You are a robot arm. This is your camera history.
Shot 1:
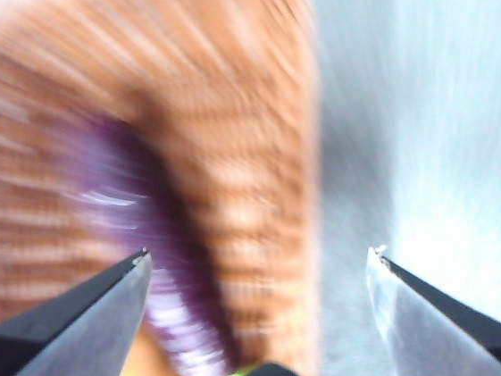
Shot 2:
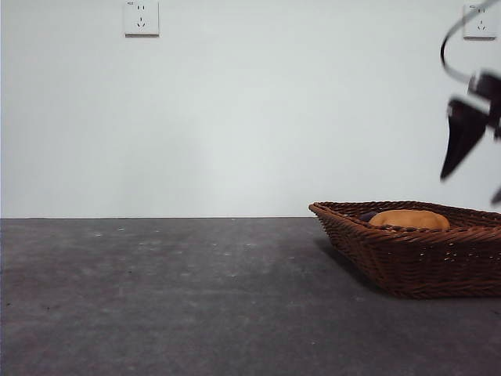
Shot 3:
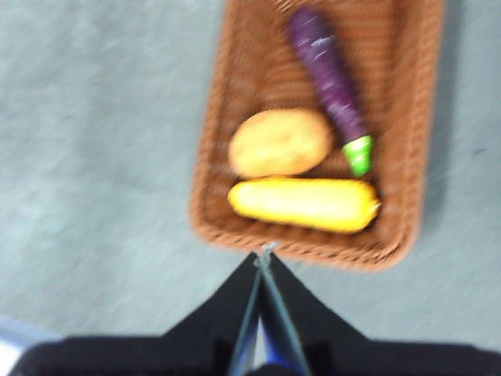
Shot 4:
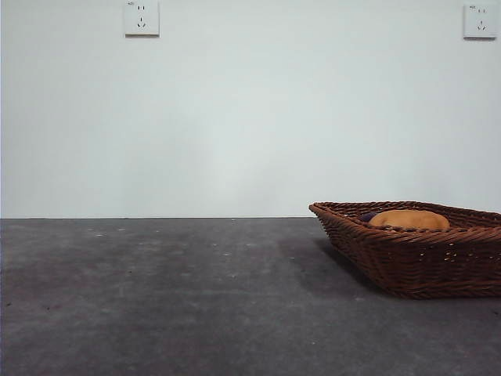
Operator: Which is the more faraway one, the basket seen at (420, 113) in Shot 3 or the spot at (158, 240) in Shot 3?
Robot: The spot at (158, 240) in Shot 3.
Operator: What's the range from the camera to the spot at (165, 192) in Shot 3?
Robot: Around 0.455 meters.
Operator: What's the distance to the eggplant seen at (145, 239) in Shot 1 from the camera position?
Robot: Around 0.186 meters.
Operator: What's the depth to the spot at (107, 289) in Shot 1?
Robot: Around 0.100 meters.
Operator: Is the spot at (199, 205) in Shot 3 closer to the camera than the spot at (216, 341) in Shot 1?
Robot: No.
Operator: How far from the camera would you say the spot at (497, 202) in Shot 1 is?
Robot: Around 0.168 meters.
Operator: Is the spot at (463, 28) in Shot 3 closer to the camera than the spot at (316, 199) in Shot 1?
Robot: No.
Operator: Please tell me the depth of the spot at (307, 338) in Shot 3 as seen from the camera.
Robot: Around 0.079 meters.
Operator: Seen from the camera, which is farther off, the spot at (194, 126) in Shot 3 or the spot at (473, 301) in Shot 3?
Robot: The spot at (194, 126) in Shot 3.
